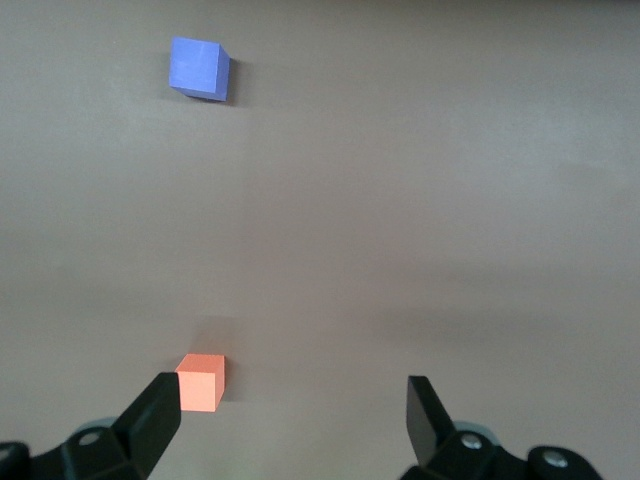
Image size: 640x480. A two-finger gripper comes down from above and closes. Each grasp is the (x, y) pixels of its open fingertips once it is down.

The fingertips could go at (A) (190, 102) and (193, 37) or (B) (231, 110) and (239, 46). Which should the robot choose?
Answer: A

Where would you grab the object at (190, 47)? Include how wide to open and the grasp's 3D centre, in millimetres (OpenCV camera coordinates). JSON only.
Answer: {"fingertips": [[188, 102], [204, 37]], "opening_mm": 87, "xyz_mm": [-172, -233, 523]}

